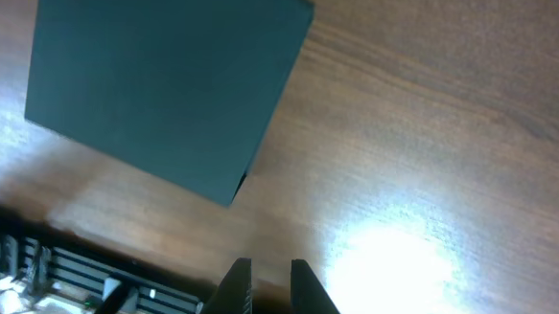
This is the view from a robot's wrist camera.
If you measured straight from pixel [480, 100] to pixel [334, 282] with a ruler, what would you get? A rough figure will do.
0.27 m
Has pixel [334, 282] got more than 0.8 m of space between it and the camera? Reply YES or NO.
NO
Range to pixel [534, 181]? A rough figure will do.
0.33 m
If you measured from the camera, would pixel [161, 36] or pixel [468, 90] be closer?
pixel [161, 36]
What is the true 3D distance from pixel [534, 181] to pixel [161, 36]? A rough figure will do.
0.39 m
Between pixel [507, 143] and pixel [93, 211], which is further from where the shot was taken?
pixel [93, 211]
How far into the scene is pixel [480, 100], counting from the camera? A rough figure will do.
0.31 m
